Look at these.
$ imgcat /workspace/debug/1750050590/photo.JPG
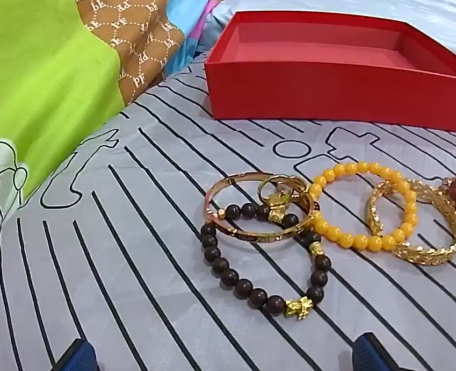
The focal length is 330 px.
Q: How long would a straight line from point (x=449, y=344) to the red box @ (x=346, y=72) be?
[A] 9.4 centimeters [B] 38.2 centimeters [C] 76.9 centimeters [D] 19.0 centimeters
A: [D]
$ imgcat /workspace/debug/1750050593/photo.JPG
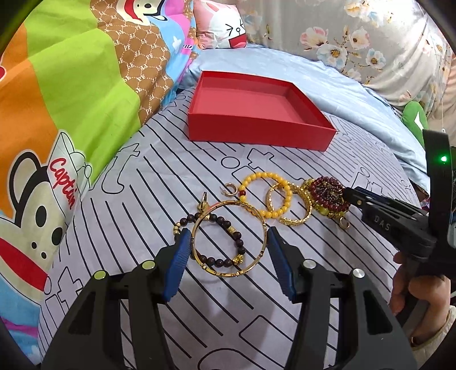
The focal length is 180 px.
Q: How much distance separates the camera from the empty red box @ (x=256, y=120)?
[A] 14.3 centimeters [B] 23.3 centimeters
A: [B]
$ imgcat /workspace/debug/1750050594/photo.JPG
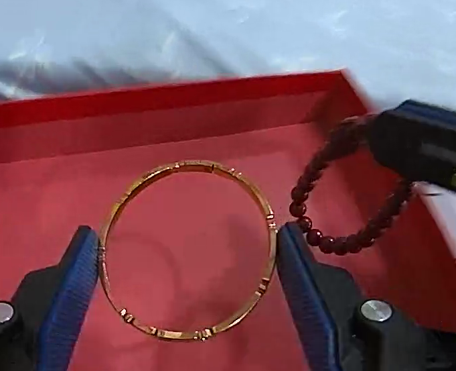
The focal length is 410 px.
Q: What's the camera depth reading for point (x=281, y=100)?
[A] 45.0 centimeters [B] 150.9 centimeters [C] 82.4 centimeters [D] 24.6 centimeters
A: [D]
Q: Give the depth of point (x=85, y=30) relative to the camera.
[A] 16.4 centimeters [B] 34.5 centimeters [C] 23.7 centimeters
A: [C]
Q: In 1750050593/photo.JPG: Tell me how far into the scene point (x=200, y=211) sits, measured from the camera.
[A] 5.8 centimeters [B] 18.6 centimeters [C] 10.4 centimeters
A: [B]
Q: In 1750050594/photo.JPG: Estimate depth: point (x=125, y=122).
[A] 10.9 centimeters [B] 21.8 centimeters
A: [B]
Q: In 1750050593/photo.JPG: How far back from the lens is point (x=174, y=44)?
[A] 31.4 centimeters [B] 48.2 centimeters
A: [A]
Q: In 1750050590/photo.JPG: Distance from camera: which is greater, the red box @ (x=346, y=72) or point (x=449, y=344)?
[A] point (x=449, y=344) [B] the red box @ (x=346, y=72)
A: [B]
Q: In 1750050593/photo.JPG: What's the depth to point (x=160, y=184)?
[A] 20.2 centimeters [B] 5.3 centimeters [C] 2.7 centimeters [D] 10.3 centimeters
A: [A]
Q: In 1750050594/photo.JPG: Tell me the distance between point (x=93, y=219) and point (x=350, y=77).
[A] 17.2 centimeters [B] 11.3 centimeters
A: [A]
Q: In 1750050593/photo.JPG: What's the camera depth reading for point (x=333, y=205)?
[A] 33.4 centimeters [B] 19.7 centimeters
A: [B]
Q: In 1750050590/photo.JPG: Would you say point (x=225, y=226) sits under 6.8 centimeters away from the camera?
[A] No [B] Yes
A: [A]
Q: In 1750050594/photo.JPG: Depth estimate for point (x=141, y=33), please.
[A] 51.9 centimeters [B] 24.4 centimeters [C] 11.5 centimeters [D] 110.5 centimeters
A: [B]
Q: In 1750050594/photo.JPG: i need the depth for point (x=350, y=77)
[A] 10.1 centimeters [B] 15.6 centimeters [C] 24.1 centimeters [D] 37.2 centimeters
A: [C]
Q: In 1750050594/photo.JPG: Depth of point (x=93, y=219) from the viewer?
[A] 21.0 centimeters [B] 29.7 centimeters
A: [A]
